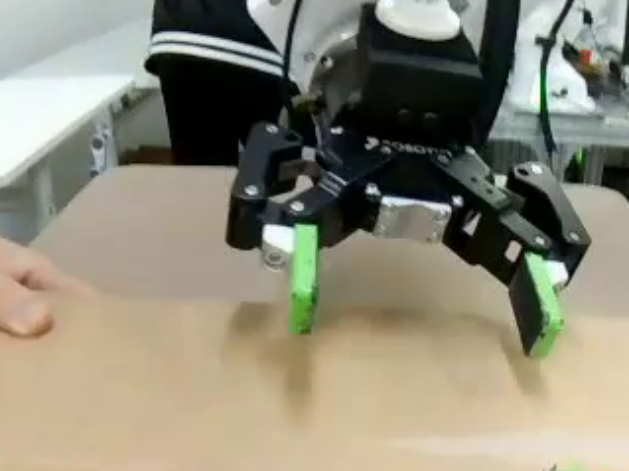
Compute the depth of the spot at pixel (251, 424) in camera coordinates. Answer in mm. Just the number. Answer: 284
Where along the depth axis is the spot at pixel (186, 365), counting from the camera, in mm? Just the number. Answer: 319
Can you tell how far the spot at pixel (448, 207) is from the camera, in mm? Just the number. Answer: 328
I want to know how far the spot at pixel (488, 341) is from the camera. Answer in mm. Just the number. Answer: 348
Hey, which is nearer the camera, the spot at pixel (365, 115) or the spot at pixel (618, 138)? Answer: spot at pixel (365, 115)
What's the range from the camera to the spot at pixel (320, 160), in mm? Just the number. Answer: 339
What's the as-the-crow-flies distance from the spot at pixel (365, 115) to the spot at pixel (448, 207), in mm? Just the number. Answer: 61
